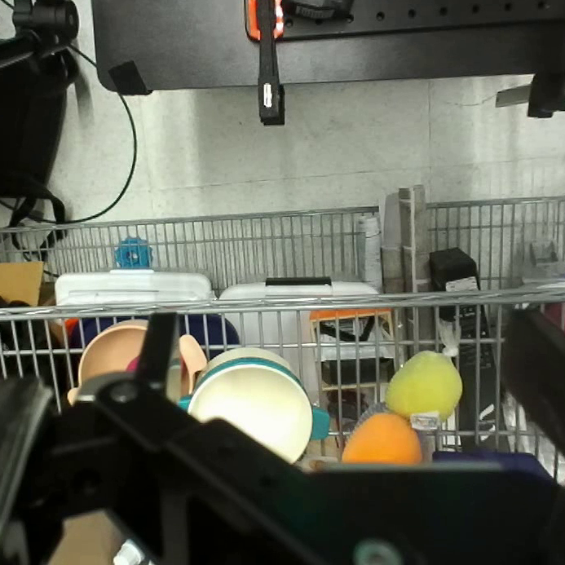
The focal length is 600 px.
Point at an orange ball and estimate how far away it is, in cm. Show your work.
Location: (385, 439)
Edge pixels: (350, 437), (418, 439)
Size in pixels = √((418 - 350)² + (439 - 437)²) = 68 px
Actual size ≈ 6.1 cm
Depth = focal length · actual size / size in pixels = 600 · 6.1 / 68 = 53.8 cm
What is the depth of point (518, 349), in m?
0.155
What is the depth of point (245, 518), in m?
0.081
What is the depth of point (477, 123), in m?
1.226
